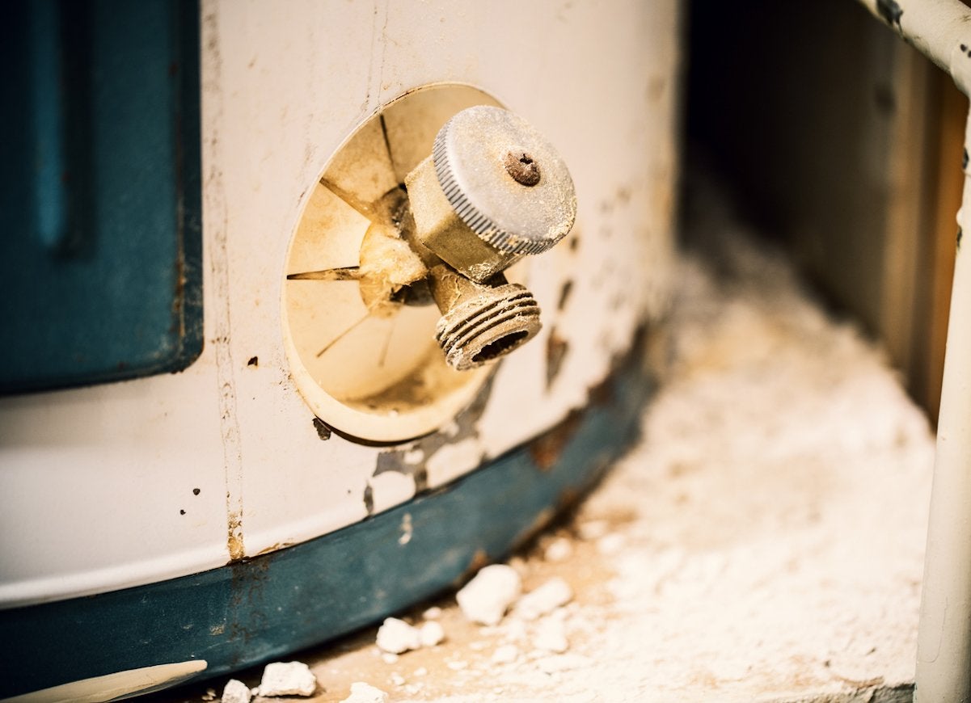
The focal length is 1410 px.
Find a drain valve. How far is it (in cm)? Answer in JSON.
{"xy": [487, 228], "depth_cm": 33.2}
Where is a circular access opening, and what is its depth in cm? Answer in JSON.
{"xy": [332, 305], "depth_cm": 36.8}
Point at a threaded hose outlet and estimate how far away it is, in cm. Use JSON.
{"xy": [487, 326], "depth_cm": 34.1}
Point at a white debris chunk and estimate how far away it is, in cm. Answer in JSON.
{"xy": [489, 595], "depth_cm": 39.5}
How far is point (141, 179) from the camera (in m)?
0.314
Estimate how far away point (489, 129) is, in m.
0.339
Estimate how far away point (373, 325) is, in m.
0.380
